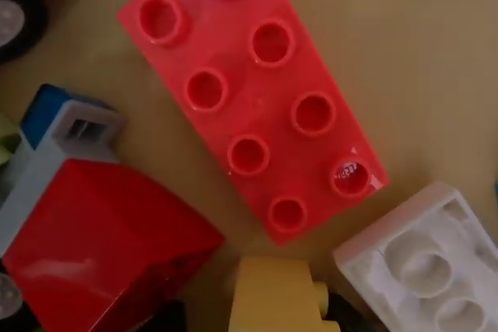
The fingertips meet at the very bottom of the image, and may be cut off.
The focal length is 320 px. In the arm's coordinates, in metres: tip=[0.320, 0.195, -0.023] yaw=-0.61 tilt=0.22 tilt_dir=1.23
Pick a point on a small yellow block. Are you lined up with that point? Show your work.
Small yellow block: at (276, 329)
Going straight down, the gripper lands at: (255, 315)
Error right in the image ~ 0.006 m
Error up in the image ~ 0.016 m (measured in the arm's xy plane; from this camera angle, the point appears below the landing spot)
Image right, in the arm's axes = (cos(yaw), sin(yaw)) = (cos(-0.61), sin(-0.61)) = (0.820, -0.573)
Image up, in the arm's axes = (-sin(yaw), cos(yaw)) = (0.573, 0.820)
Move = error right * image right + error up * image up = 0.006 * (0.820, -0.573) + 0.016 * (0.573, 0.820) = (0.014, 0.010) m
New position = tip + move = (0.320, 0.195) + (0.014, 0.010) = (0.334, 0.205) m
Length of the move = sqrt(0.014**2 + 0.010**2) = 0.017 m
Lined up (within 0.02 m)? 0.017 < 0.02, so yes
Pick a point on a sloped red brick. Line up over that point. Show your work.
Sloped red brick: at (108, 246)
Going straight down, the gripper lands at: (255, 315)
Error right in the image ~ -0.026 m
Error up in the image ~ 0.033 m
Image right, in the arm's axes = (cos(yaw), sin(yaw)) = (cos(-0.61), sin(-0.61)) = (0.820, -0.573)
Image up, in the arm's axes = (-sin(yaw), cos(yaw)) = (0.573, 0.820)
Move = error right * image right + error up * image up = -0.026 * (0.820, -0.573) + 0.033 * (0.573, 0.820) = (-0.002, 0.042) m
New position = tip + move = (0.320, 0.195) + (-0.002, 0.042) = (0.318, 0.237) m
Length of the move = sqrt((-0.002)**2 + 0.042**2) = 0.042 m
Lined up before moving (within 0.02 m)? 0.042 >= 0.02, so no
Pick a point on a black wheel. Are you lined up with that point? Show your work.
Black wheel: at (4, 304)
Going straight down, the gripper lands at: (255, 315)
Error right in the image ~ -0.056 m
Error up in the image ~ 0.016 m
Image right, in the arm's axes = (cos(yaw), sin(yaw)) = (cos(-0.61), sin(-0.61)) = (0.820, -0.573)
Image up, in the arm's axes = (-sin(yaw), cos(yaw)) = (0.573, 0.820)
Move = error right * image right + error up * image up = -0.056 * (0.820, -0.573) + 0.016 * (0.573, 0.820) = (-0.037, 0.045) m
New position = tip + move = (0.320, 0.195) + (-0.037, 0.045) = (0.283, 0.240) m
Length of the move = sqrt((-0.037)**2 + 0.045**2) = 0.058 m
Lined up (within 0.02 m)? 0.058 >= 0.02, so no
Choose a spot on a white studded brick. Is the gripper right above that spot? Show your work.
White studded brick: at (449, 296)
Going straight down, the gripper lands at: (255, 315)
Error right in the image ~ 0.049 m
Error up in the image ~ 0.014 m
Image right, in the arm's axes = (cos(yaw), sin(yaw)) = (cos(-0.61), sin(-0.61)) = (0.820, -0.573)
Image up, in the arm's axes = (-sin(yaw), cos(yaw)) = (0.573, 0.820)
Move = error right * image right + error up * image up = 0.049 * (0.820, -0.573) + 0.014 * (0.573, 0.820) = (0.048, -0.017) m
New position = tip + move = (0.320, 0.195) + (0.048, -0.017) = (0.368, 0.178) m
Length of the move = sqrt(0.048**2 + (-0.017)**2) = 0.051 m
Lined up (within 0.02 m)? 0.051 >= 0.02, so no
